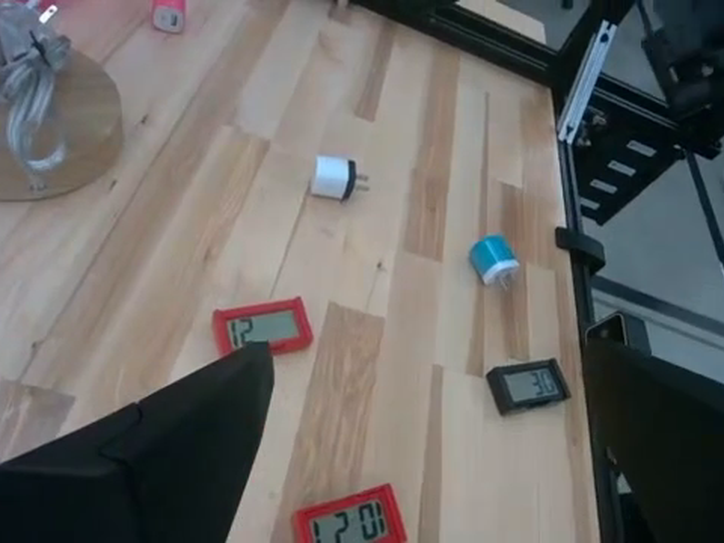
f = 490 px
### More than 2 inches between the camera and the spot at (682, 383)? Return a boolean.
True

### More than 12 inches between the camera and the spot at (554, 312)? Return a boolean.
True

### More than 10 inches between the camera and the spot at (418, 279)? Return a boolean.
True

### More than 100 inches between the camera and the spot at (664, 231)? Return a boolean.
False

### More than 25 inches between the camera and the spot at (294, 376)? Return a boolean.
False

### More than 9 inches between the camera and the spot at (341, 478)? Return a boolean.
True

